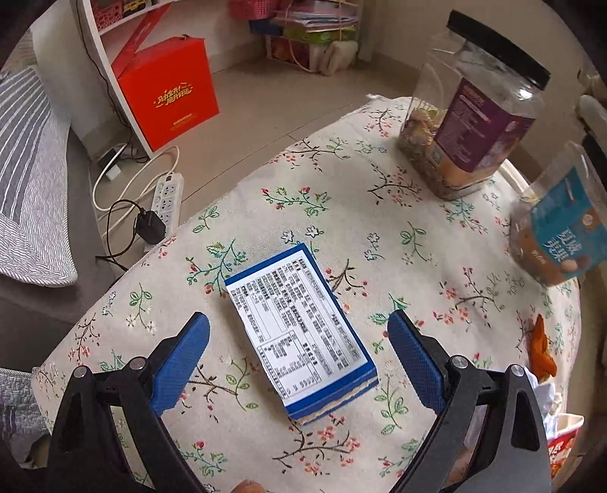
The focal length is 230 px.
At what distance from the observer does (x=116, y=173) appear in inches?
21.42

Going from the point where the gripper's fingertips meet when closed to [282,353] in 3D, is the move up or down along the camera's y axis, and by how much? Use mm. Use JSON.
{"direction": "down", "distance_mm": 22}

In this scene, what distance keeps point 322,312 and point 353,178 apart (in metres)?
0.12

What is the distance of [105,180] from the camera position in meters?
0.55

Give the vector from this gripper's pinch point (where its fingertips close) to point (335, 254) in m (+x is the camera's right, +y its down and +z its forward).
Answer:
(0.027, -0.033, 0.036)

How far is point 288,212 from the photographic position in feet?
0.58

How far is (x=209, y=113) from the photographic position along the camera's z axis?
2.054 ft

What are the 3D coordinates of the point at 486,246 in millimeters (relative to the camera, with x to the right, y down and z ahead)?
(177, -4, 168)

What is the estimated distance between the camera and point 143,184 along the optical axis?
1.736ft

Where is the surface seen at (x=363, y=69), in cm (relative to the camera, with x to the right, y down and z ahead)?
(30.4, -85.1, 82.0)

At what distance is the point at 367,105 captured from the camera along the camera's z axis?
0.25 m

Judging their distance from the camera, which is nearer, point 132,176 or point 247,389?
point 247,389

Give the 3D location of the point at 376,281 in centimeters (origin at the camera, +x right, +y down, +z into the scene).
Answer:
(5.5, 2.1, 15.9)

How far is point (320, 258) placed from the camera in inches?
6.49

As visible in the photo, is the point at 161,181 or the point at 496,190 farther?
the point at 161,181

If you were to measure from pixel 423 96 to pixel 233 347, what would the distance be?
0.822ft

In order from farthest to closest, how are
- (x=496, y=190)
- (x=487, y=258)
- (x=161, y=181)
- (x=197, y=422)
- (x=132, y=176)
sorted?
(x=132, y=176) → (x=161, y=181) → (x=496, y=190) → (x=487, y=258) → (x=197, y=422)

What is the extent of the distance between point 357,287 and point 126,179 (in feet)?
2.37

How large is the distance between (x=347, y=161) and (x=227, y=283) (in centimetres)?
14.9

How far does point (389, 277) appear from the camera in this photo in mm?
160

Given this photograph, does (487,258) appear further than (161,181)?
No

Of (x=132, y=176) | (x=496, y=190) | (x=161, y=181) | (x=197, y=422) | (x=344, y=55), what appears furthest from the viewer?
(x=344, y=55)

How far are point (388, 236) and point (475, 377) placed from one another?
0.426ft

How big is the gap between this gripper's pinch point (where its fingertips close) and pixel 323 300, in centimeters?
1.6

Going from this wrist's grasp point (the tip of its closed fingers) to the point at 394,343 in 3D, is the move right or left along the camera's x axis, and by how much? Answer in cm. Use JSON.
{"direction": "right", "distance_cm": 4.7}

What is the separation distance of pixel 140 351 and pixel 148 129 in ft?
2.14

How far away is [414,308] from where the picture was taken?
0.492 ft
